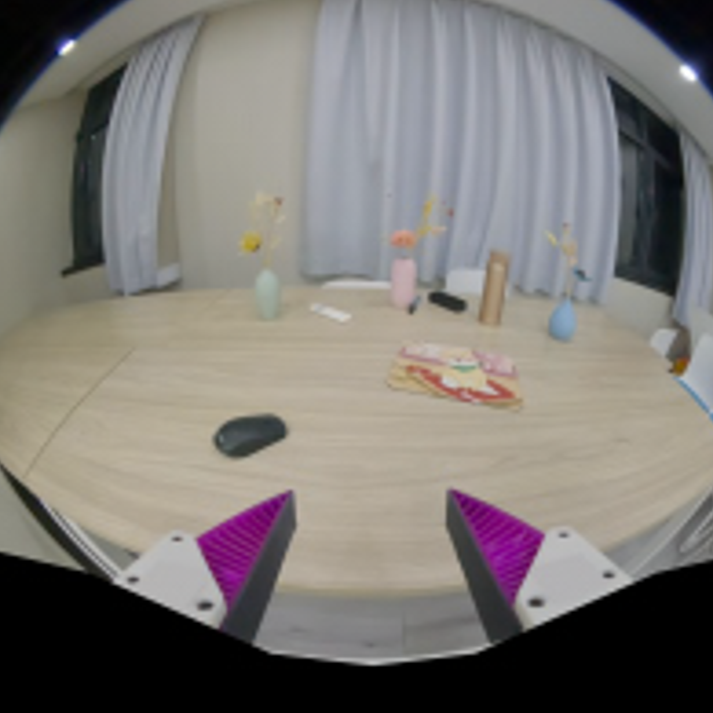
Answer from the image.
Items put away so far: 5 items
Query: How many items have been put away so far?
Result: So far, 5 items have been put away.
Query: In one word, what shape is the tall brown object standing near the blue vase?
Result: Cylindrical
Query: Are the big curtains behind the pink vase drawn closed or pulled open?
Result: They are drawn closed.
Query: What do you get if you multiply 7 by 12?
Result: It's 84
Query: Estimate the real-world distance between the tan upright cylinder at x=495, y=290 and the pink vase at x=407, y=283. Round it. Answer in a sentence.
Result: The vector from the tan upright cylinder at x=495, y=290 to the pink vase at x=407, y=283 has a length of 25 cm.
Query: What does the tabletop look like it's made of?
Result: It looks like it is made of light-coloured wood.
